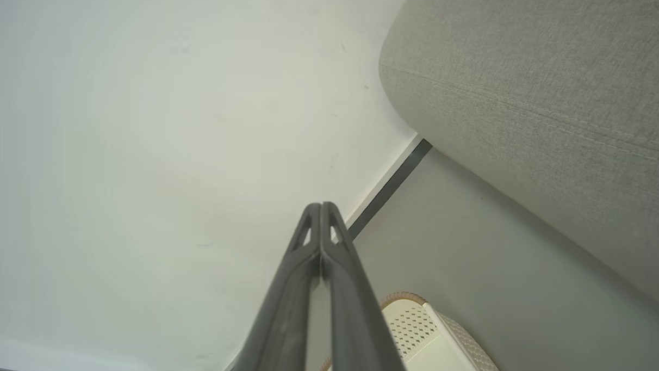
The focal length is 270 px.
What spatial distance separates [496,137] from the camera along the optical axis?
0.753 ft

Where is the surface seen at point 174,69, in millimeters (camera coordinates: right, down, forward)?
(-284, -212, 477)

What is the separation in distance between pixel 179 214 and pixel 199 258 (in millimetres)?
145

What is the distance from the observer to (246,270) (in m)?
0.75

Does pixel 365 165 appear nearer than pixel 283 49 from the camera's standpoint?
No

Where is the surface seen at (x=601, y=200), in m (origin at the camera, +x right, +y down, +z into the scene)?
(0.171, 0.009, 0.160)

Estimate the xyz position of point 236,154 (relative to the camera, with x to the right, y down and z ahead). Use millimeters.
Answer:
(-204, -67, 581)

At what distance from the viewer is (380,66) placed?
0.44 metres

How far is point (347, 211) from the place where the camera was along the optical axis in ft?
2.38

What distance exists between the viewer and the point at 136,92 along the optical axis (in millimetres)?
480

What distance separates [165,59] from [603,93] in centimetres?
58.4

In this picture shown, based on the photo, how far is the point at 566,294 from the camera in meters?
0.35

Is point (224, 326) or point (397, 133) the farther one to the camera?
point (224, 326)

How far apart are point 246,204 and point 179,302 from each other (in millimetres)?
384

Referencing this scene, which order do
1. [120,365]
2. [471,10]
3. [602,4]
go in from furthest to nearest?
[120,365] → [471,10] → [602,4]

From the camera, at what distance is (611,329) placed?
0.994ft

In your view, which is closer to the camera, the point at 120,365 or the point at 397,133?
the point at 397,133

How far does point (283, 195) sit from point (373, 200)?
0.792ft

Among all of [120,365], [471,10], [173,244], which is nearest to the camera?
[471,10]

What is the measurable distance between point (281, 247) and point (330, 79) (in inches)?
17.83

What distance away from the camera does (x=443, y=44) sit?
0.929 ft

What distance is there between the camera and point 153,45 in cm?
45.2

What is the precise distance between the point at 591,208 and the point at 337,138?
0.49m
